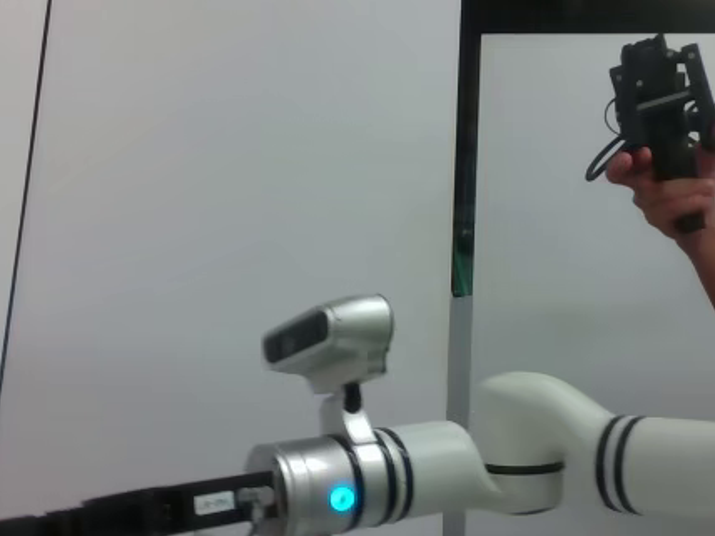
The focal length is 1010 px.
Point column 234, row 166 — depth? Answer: 94.0 centimeters.
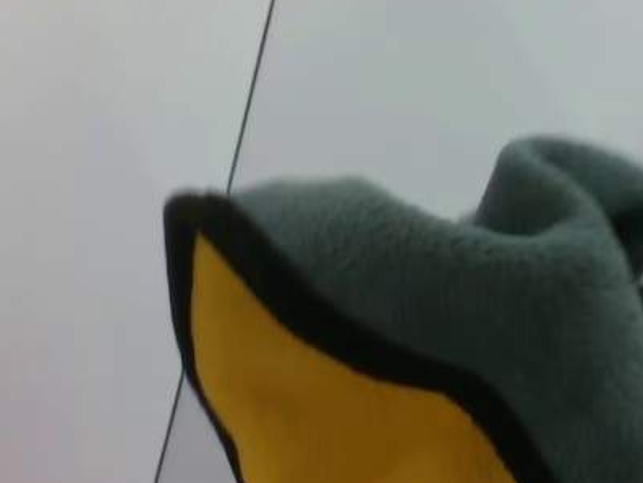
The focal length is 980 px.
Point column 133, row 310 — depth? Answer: 80.5 centimeters.
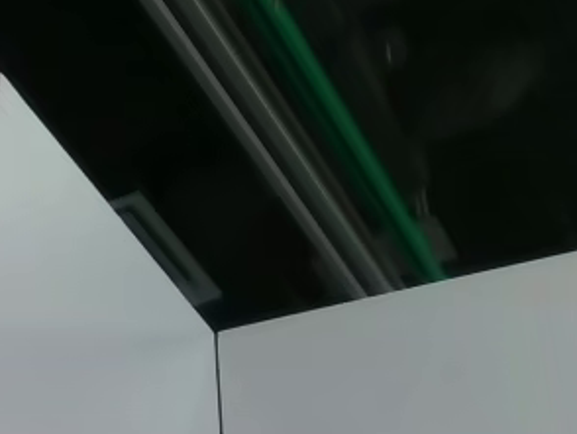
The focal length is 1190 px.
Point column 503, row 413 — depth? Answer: 106.7 centimeters.
